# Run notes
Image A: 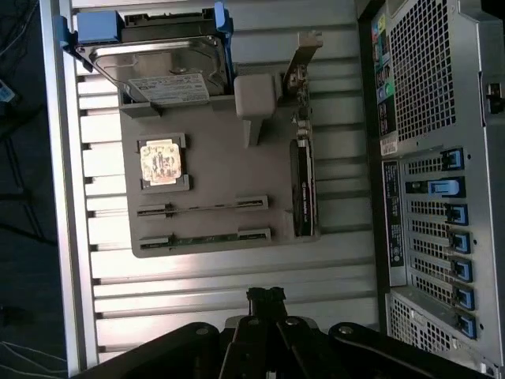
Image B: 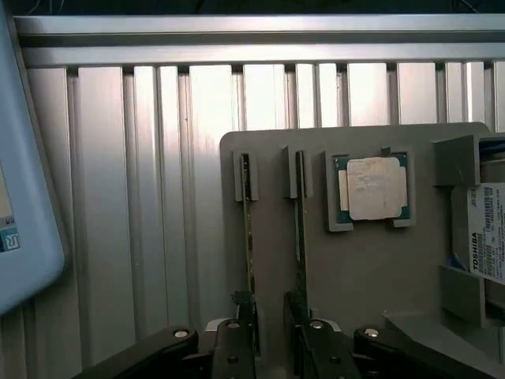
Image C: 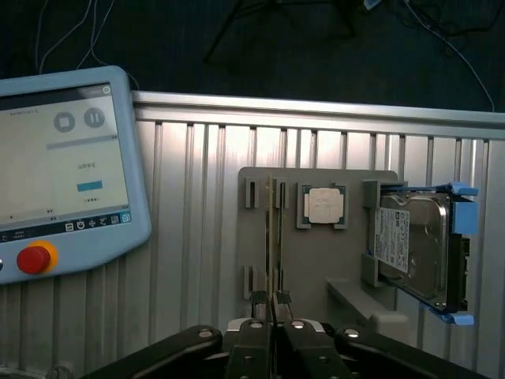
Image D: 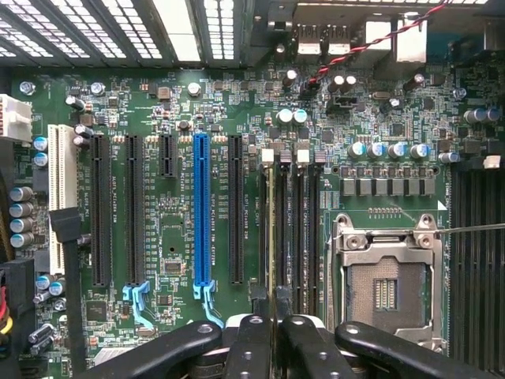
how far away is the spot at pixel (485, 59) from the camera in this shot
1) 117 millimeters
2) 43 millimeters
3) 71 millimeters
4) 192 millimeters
4
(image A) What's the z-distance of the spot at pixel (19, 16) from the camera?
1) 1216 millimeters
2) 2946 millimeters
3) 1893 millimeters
1
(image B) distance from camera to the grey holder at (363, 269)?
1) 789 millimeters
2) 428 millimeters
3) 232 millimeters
3
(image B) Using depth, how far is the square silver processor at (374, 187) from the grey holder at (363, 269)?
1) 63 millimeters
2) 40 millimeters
1
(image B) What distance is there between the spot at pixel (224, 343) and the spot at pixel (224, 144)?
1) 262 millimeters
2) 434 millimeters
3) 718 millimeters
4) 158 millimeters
4
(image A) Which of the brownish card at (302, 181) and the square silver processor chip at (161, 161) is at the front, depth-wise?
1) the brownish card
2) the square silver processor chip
1
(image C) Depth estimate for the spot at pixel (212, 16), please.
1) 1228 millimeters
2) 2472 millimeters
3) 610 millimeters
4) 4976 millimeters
1
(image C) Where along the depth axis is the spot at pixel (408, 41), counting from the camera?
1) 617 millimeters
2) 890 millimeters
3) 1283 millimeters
3
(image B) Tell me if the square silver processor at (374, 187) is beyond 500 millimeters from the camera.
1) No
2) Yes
1
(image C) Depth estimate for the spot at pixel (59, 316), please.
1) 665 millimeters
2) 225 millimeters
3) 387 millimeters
3
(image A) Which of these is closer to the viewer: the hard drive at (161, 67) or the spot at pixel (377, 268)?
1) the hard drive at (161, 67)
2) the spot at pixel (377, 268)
1
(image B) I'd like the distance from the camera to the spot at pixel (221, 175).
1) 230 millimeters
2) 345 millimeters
1
